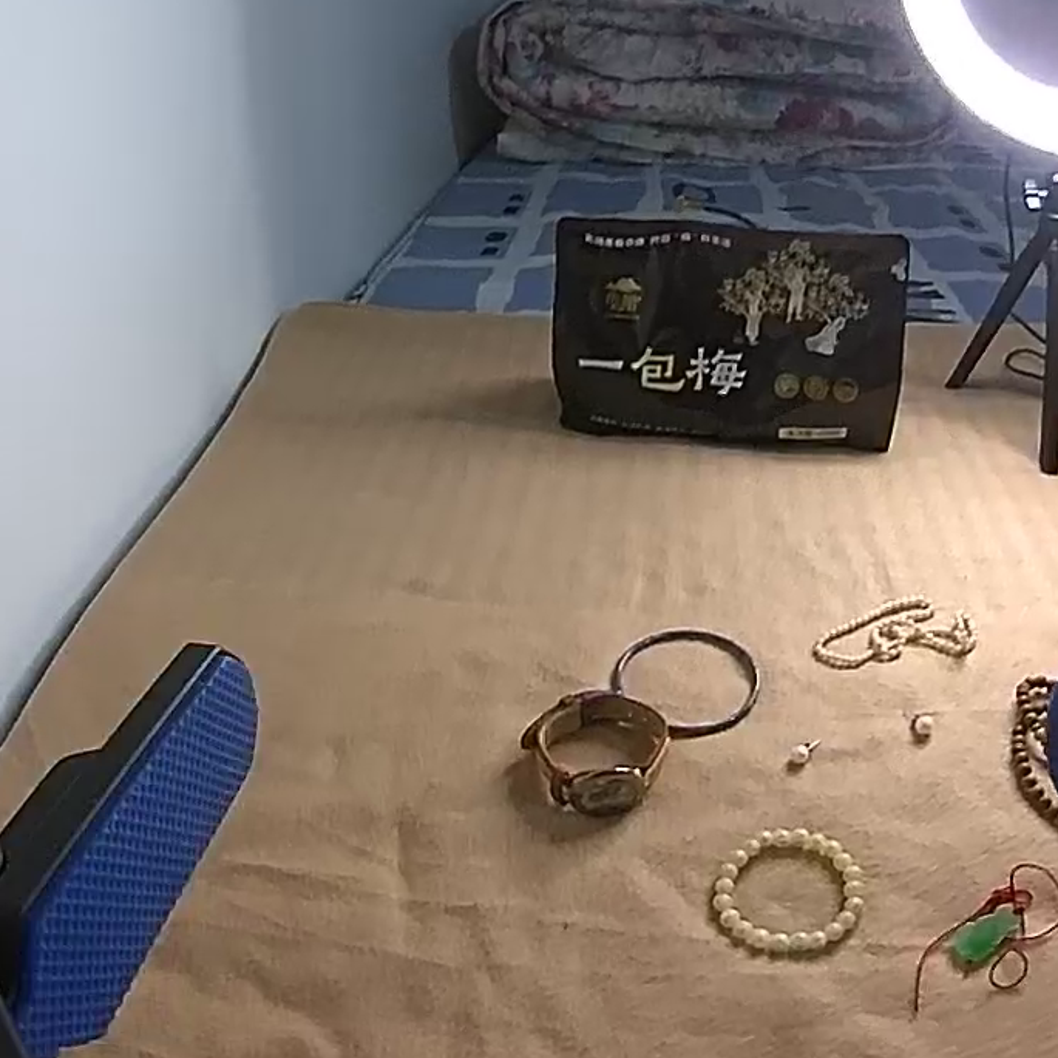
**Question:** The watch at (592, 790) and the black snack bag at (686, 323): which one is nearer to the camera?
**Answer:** watch

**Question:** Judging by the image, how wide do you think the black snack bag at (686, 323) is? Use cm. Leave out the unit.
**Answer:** 14.3

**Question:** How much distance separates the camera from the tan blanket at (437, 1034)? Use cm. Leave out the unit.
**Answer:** 27.9

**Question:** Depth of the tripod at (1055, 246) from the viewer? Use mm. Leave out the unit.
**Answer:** 619

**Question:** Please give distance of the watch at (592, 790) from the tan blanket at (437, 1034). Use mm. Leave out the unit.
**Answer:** 124

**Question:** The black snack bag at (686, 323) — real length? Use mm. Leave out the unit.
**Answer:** 233

